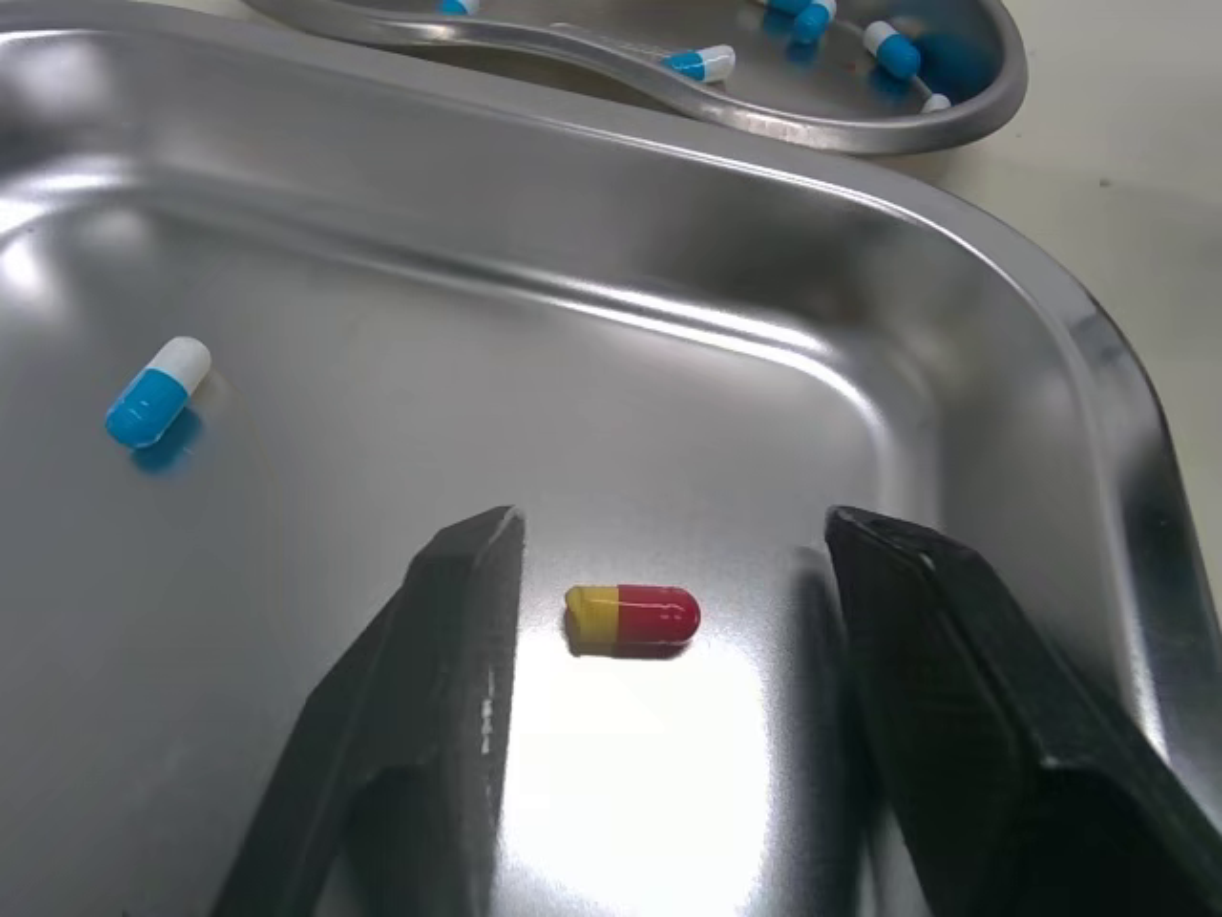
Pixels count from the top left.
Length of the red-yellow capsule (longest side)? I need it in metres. 0.017 m
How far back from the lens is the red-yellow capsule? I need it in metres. 0.097 m
